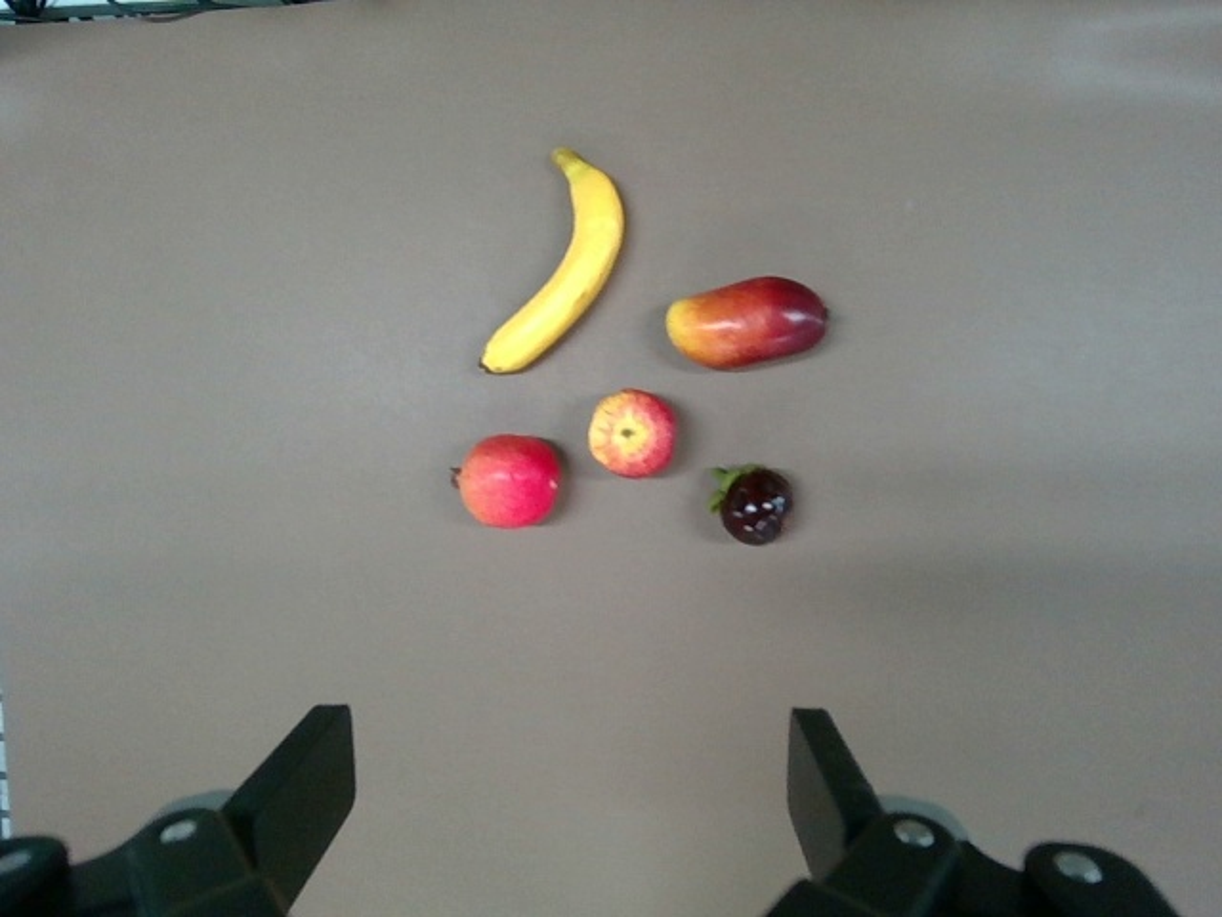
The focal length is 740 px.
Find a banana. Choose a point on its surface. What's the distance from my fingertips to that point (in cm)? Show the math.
Where the fingertips would meet: at (570, 746), depth ≈ 16.4 cm
Banana: at (566, 268), depth ≈ 58.7 cm
Ahead = object depth − fingertip depth = 58.7 − 16.4 = 42.3 cm
Right of the fingertips ≈ -3.0 cm
Down from the fingertips ≈ -21.9 cm
Distance = √(ahead² + right² + down²) = √(42.3² + (-3.0)² + (-21.9)²) = 47.7 cm
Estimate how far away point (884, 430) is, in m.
0.601
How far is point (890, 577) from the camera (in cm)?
61.1
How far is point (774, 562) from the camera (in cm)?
62.1
